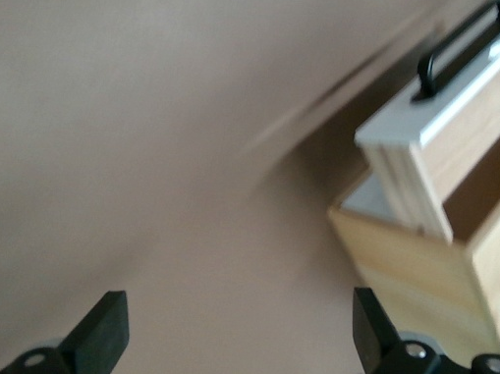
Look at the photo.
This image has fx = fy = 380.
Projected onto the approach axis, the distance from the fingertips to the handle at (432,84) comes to 8.6 in.
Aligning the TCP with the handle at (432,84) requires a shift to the right.
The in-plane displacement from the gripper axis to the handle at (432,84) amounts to 6.8 in right and 4.3 in up.
